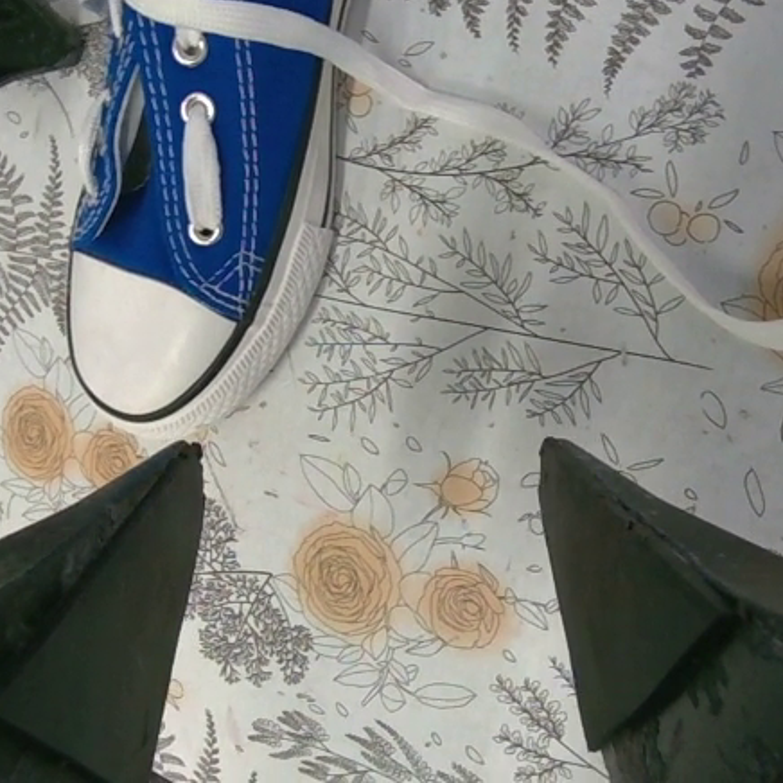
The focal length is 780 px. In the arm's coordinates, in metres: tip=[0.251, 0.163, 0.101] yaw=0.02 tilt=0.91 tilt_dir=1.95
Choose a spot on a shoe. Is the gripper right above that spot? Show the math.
Shoe: at (205, 236)
Going straight down, the gripper lands at: (506, 407)
Error right in the picture ≈ -0.077 m
Error up in the picture ≈ 0.052 m
Picture right, in the arm's axes = (cos(yaw), sin(yaw)) = (cos(0.02), sin(0.02)) = (1.000, 0.020)
Picture up, in the arm's axes = (-sin(yaw), cos(yaw)) = (-0.020, 1.000)
Move = error right × picture right + error up × picture up = -0.077 × (1.000, 0.020) + 0.052 × (-0.020, 1.000) = (-0.078, 0.050) m
Target = tip + move = (0.251, 0.163) + (-0.078, 0.050) = (0.173, 0.213) m
Length of the move = √((-0.078)² + 0.050²) = 0.093 m
Lined up (within 0.02 m)? 0.093 ≥ 0.02, so no
